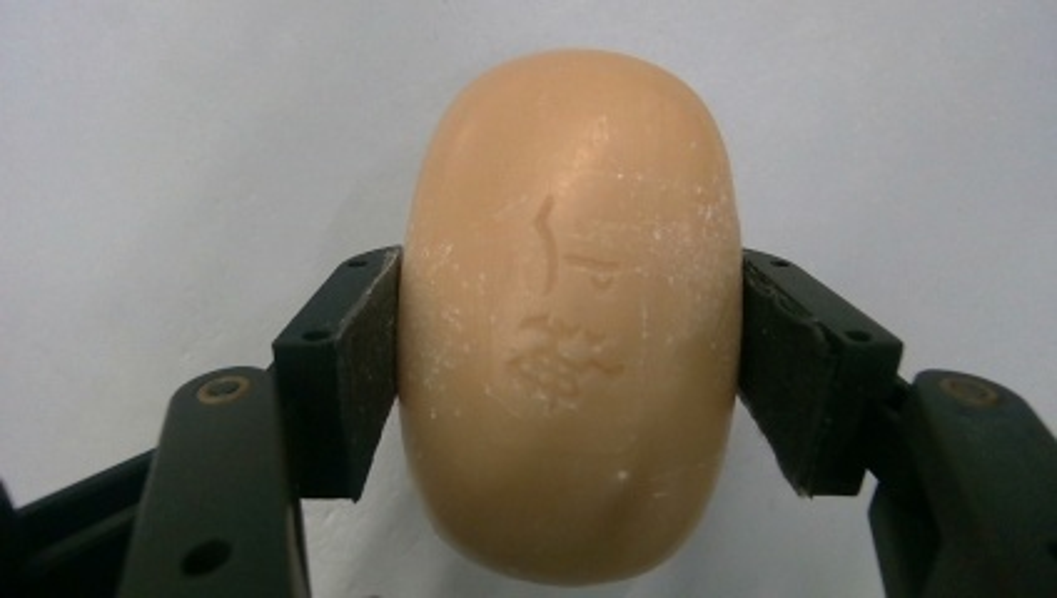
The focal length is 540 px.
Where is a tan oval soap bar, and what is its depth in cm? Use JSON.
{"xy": [569, 277], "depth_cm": 7.9}
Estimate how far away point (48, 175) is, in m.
0.141
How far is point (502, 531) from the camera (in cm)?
8.4
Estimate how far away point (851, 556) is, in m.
0.128
